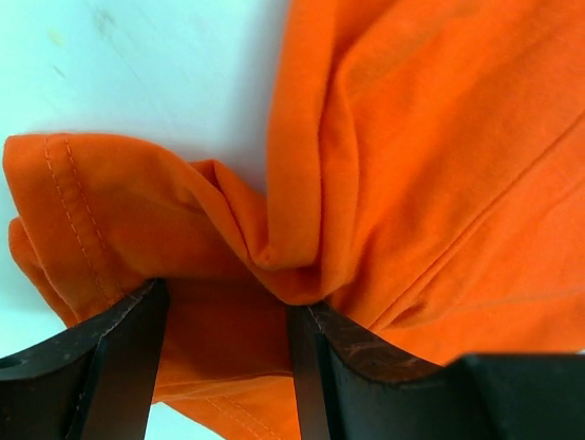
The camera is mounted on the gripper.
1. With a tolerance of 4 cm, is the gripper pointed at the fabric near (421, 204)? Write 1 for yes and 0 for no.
0
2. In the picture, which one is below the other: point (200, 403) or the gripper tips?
point (200, 403)
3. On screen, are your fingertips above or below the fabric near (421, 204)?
below
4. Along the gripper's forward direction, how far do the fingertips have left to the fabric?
0.5 cm
